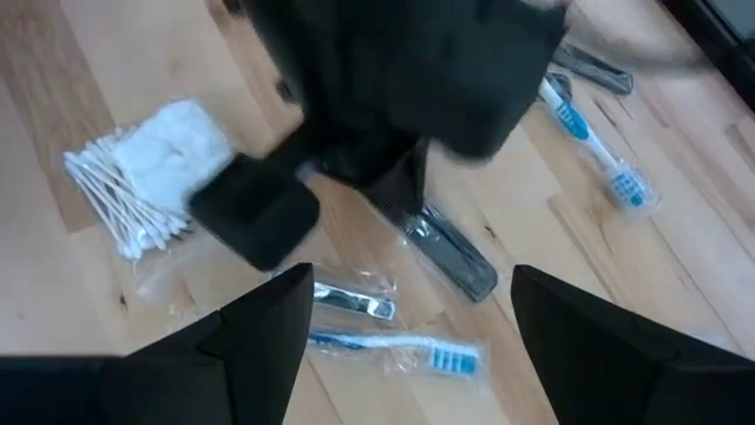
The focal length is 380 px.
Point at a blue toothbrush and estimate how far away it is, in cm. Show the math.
Position in the image: (630, 189)
Edge pixels: (548, 106), (647, 207)
Apparent size = √((647 − 548)² + (207 − 106)²) = 141 px
Real size ≈ 10.8 cm
Depth = focal length × real size ÷ apparent size = 380 × 10.8 ÷ 141 = 29.1 cm
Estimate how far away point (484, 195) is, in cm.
27.5
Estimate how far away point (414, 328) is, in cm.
23.8
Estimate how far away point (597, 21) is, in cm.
35.0
